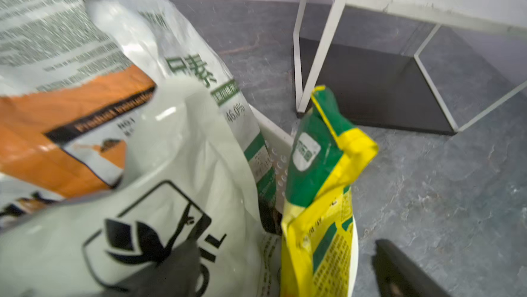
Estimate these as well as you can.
Measure how far the bag at x=128, y=8 is from the gripper's fingertips.
Answer:
13.2 centimetres, roughly.
